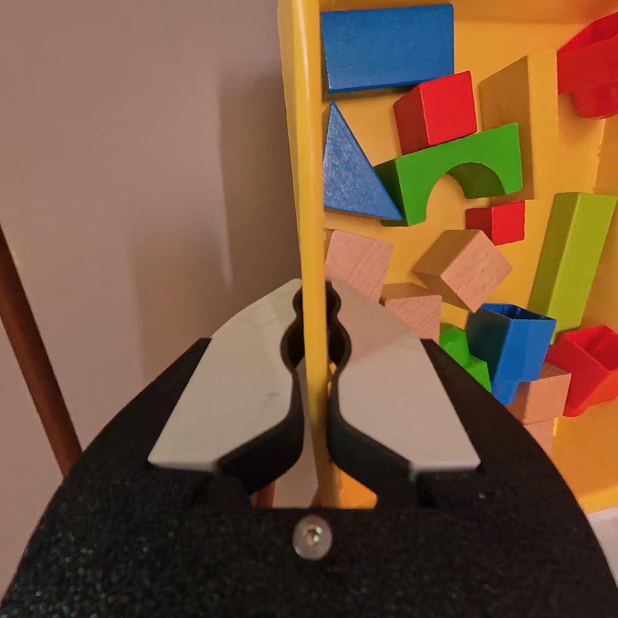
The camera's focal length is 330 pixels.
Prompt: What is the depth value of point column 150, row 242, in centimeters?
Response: That's 19.9 cm.

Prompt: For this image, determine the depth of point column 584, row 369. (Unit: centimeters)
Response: Its depth is about 19.0 cm.

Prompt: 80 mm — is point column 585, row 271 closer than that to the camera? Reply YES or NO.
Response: NO

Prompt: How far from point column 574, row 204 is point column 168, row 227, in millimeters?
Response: 230 mm or so.

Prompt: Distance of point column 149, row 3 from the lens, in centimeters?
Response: Point column 149, row 3 sits about 16.7 cm away.

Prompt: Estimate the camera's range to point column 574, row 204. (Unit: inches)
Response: That's 7.0 in.

